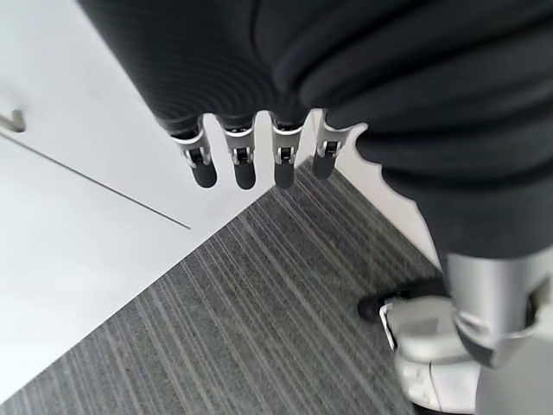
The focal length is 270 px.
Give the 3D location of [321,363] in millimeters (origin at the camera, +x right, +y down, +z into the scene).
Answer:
(87, 307, 585)

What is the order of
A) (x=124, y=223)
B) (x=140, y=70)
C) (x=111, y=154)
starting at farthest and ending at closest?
(x=124, y=223) > (x=111, y=154) > (x=140, y=70)

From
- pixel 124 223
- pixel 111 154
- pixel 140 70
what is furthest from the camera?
pixel 124 223

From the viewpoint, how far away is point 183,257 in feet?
2.52

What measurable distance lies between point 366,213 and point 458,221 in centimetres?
59.0

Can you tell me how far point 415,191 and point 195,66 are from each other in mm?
66

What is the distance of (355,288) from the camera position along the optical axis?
60.5 cm

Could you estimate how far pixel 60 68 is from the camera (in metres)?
0.29

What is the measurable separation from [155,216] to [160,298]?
265 mm

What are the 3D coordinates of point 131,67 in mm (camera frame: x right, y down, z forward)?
(-39, -40, 70)

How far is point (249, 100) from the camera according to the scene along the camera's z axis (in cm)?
8.1

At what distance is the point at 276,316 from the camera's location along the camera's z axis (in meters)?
0.64

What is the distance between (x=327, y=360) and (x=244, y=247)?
0.33 metres

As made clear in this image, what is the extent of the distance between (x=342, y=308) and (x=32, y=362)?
943 mm

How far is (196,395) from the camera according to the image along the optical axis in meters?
0.64

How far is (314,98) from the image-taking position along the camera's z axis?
0.217ft

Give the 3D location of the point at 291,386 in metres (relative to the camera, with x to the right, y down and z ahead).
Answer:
(0.022, 0.361, 0.590)

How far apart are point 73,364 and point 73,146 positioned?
2.314 ft

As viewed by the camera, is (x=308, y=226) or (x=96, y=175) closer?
(x=96, y=175)

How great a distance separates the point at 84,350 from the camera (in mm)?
760

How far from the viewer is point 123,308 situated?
0.76m

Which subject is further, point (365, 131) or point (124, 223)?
point (124, 223)
